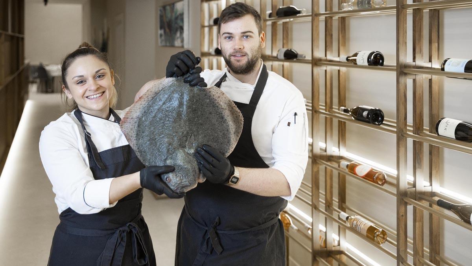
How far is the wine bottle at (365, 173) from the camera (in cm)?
226.6
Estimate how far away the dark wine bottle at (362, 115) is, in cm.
220.3
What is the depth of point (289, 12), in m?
2.943
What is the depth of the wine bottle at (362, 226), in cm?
231.2
